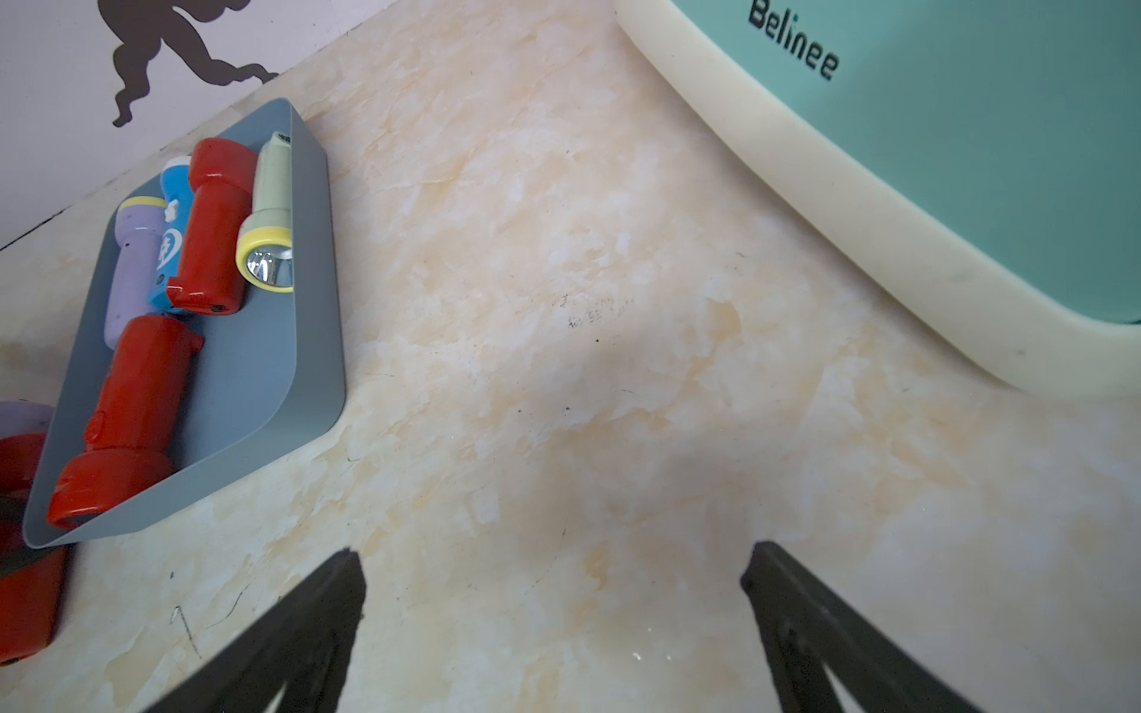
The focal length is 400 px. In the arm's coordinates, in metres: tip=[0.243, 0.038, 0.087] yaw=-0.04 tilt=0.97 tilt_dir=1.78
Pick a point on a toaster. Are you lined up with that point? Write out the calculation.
Toaster: at (956, 154)
Spot straight below the gripper: (625, 569)
Offset right in the image ≈ 0.119 m
Offset up in the image ≈ 0.106 m
Image right, in the arm's axes = (cos(yaw), sin(yaw)) = (cos(-0.04), sin(-0.04)) = (0.999, -0.040)
Image up, in the arm's axes = (-sin(yaw), cos(yaw)) = (0.040, 0.999)
Move = offset right × image right + offset up × image up = 0.119 × (0.999, -0.040) + 0.106 × (0.040, 0.999) = (0.123, 0.101) m
Goal = tip + move = (0.243, 0.038) + (0.123, 0.101) = (0.366, 0.139) m
Length of the move = √(0.123² + 0.101²) = 0.159 m
Lined up (within 0.02 m)? 0.159 ≥ 0.02, so no
